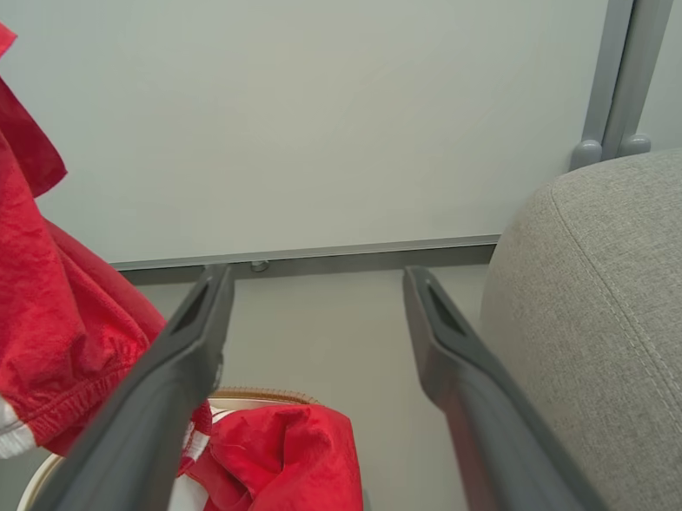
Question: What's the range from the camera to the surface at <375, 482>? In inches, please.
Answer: 20.2 inches

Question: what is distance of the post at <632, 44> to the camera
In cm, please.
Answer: 55.1 centimeters

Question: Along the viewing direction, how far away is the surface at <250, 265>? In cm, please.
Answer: 85.9 centimeters

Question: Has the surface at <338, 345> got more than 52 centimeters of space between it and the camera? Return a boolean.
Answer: true

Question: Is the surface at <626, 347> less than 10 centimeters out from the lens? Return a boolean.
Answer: false

